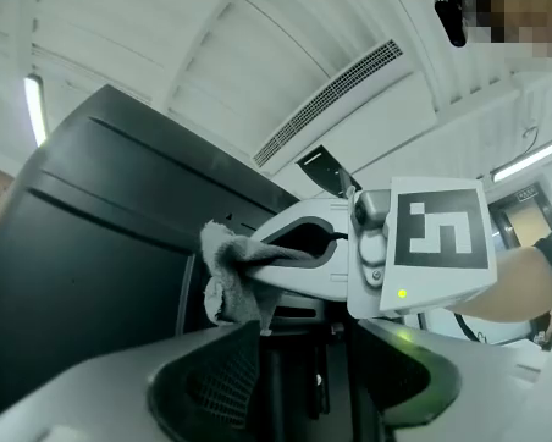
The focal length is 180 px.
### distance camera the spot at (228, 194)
Roughly 13.5 in from the viewpoint.

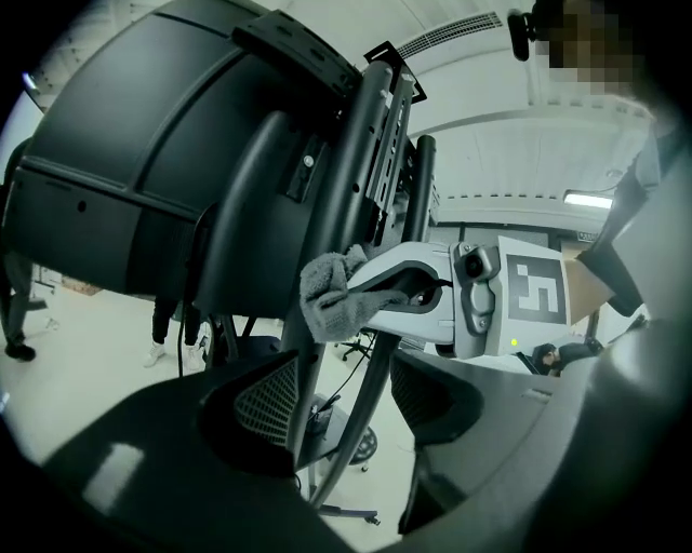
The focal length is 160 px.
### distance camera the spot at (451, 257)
Roughly 5.4 in from the viewpoint.

